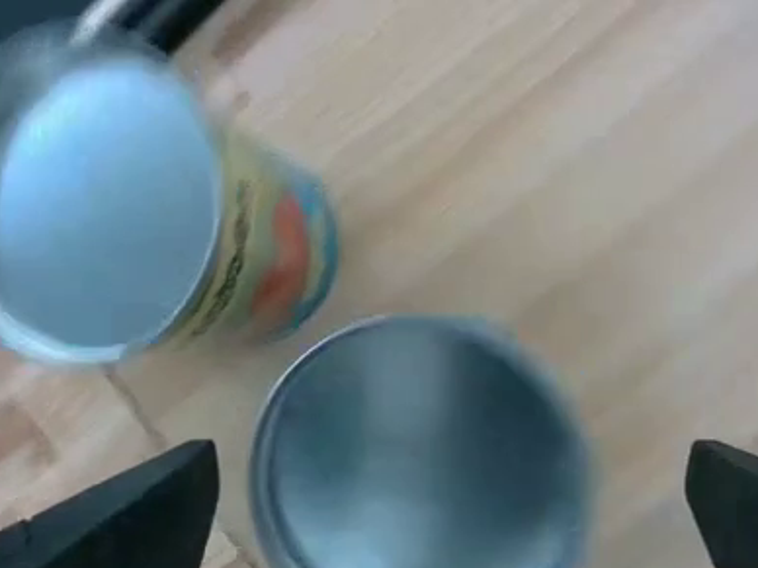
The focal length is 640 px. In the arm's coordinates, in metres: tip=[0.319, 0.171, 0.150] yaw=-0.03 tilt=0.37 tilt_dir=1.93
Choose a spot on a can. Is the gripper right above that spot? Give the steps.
Can: at (417, 481)
Where the gripper would land: (462, 452)
Error right in the picture ≈ -0.009 m
Error up in the picture ≈ -0.006 m
Picture right, in the arm's axes = (cos(yaw), sin(yaw)) = (cos(-0.03), sin(-0.03)) = (1.000, -0.030)
Picture up, in the arm's axes = (-sin(yaw), cos(yaw)) = (0.030, 1.000)
Move = error right · picture right + error up · picture up = -0.009 · (1.000, -0.030) + (-0.006) · (0.030, 1.000) = (-0.009, -0.006) m
New position = tip + move = (0.319, 0.171) + (-0.009, -0.006) = (0.310, 0.165) m
Distance to move = √((-0.009)² + (-0.006)²) = 0.011 m
Lined up (within 0.02 m)? 0.011 < 0.02, so yes
